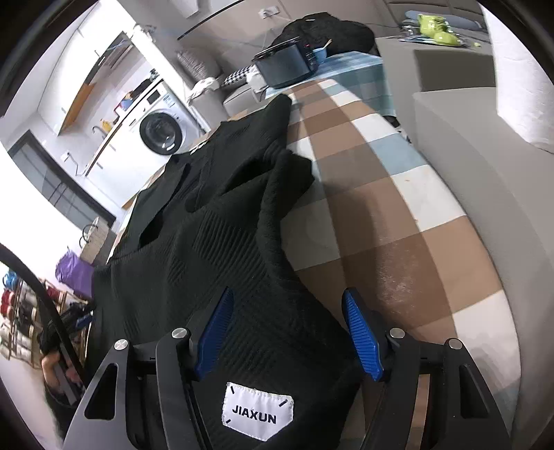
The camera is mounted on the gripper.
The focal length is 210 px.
Measured from the camera, the spot at pixel (247,416) is 4.5 inches away.
Judging by eye, the spot at pixel (207,199) is 10.9 inches from the camera.
Between the spot at pixel (304,92) and the spot at pixel (198,98), the one that lies farther from the camera is the spot at pixel (198,98).
Depth-wise, of the spot at pixel (407,289) and the spot at pixel (161,350), the nearer is the spot at pixel (161,350).
